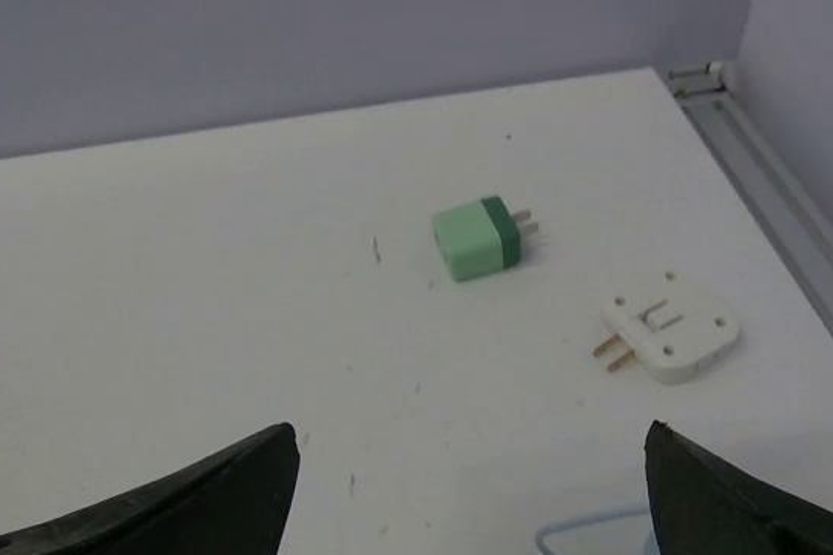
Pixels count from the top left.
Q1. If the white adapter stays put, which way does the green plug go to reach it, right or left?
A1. right

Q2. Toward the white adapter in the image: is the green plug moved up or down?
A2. down

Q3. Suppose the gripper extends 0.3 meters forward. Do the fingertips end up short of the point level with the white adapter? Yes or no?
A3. no

